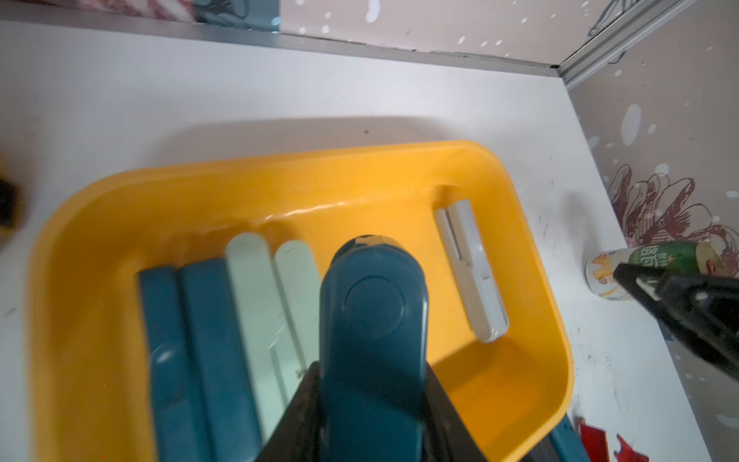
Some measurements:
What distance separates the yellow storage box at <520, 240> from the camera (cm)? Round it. ~26 centimetres
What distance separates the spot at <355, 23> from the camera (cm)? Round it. ~34 centimetres
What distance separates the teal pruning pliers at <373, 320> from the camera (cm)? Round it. ~7 centimetres
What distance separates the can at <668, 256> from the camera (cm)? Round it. ~30 centimetres
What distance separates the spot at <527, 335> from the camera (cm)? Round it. ~27 centimetres
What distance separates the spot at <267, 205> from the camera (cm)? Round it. ~22 centimetres
